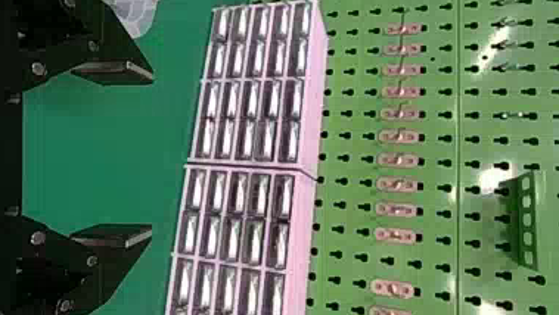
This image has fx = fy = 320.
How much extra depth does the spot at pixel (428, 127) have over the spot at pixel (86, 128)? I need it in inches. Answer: 9.4
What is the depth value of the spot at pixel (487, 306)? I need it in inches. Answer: 21.8
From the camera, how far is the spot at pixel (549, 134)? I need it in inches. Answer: 22.7
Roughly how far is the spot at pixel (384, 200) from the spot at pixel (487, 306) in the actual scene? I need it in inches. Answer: 10.0
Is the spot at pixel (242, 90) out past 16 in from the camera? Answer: Yes
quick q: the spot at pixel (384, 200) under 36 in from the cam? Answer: Yes
